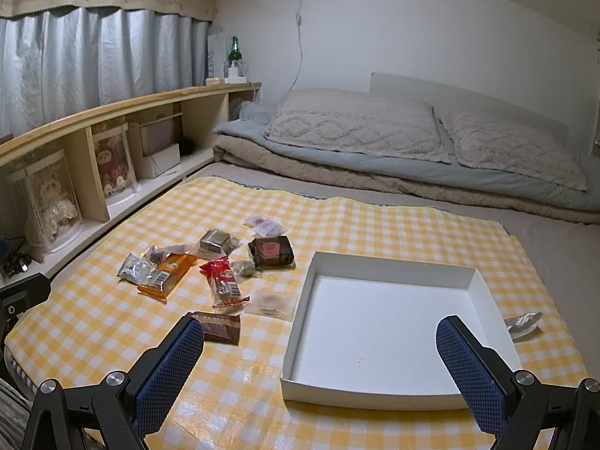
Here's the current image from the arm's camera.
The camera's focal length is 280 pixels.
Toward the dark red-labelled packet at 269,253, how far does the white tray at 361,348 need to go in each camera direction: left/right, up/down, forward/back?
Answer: Left: 15.0 centimetres / up: 12.5 centimetres / forward: 15.4 centimetres.
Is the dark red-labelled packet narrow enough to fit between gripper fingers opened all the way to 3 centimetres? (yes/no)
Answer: No.
